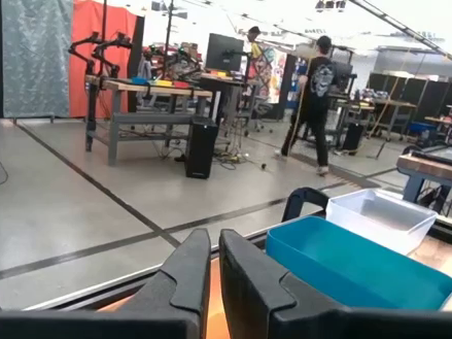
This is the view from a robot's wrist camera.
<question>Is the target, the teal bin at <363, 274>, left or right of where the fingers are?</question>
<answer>right</answer>
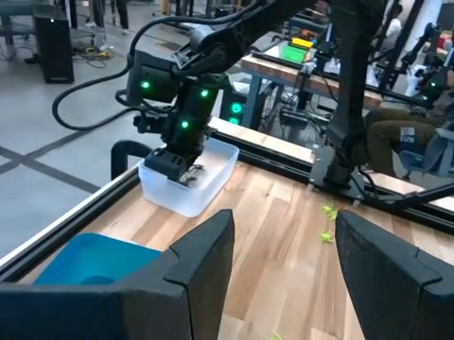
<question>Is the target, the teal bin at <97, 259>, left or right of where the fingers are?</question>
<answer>left</answer>
